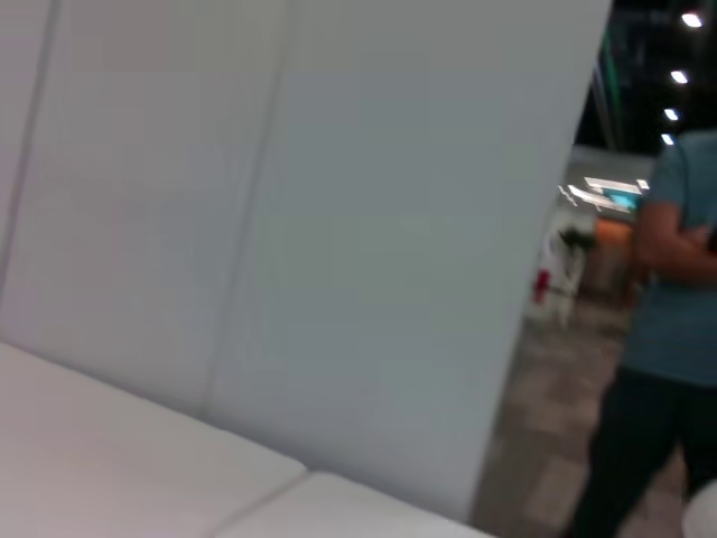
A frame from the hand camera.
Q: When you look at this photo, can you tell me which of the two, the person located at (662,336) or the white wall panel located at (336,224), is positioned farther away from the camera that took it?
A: The person.
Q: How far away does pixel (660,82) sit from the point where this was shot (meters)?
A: 5.850 m.
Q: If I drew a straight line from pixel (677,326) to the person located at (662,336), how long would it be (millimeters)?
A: 36 mm.
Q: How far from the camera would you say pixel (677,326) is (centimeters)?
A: 143.8 cm.
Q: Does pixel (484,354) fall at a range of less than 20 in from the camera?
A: No.
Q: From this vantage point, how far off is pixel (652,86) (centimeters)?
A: 593.0 cm.
